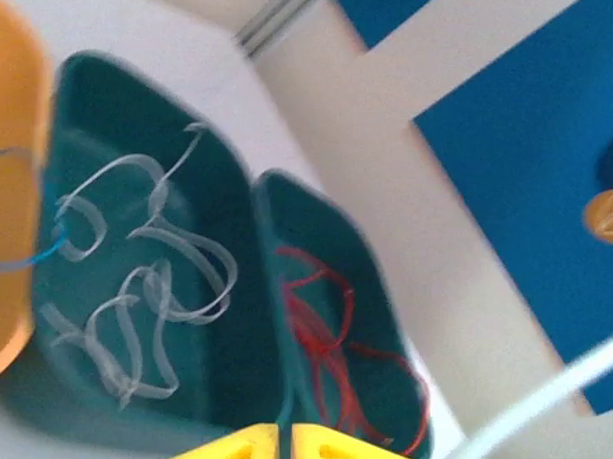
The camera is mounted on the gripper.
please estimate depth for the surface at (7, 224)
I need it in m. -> 0.245 m
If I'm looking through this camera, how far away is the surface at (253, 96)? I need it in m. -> 0.686 m
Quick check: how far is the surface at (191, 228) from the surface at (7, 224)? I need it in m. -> 0.184 m
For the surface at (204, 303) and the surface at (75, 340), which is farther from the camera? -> The surface at (204, 303)
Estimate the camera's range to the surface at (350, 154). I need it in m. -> 0.750 m
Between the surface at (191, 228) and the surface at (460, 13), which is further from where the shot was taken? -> The surface at (460, 13)
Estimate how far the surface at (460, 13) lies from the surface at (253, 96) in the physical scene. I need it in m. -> 0.270 m
